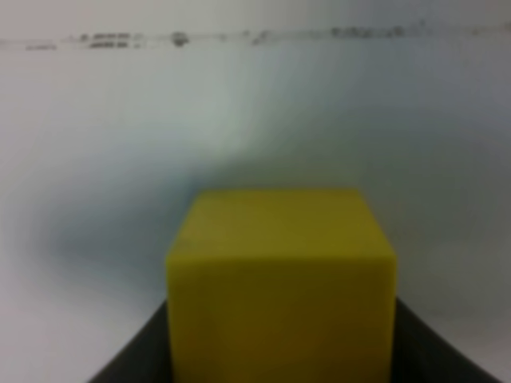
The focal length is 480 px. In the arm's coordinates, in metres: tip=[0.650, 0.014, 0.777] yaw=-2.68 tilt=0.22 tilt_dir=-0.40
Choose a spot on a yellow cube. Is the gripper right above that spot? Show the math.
Yellow cube: pixel (279, 287)
Spot straight below the gripper: (267, 313)
Error right in the picture ≈ 0.004 m
Error up in the picture ≈ 0.019 m
Picture right, in the arm's axes = (cos(yaw), sin(yaw)) = (cos(-2.68), sin(-2.68)) = (-0.895, -0.445)
Picture up, in the arm's axes = (-sin(yaw), cos(yaw)) = (0.445, -0.895)
Move = error right · picture right + error up · picture up = 0.004 · (-0.895, -0.445) + 0.019 · (0.445, -0.895) = (0.005, -0.019) m
Goal = tip + move = (0.650, 0.014) + (0.005, -0.019) = (0.655, -0.005) m
Distance to move = √(0.005² + (-0.019)²) = 0.01965 m
Lined up (within 0.02 m)? 0.01965 < 0.02, so yes
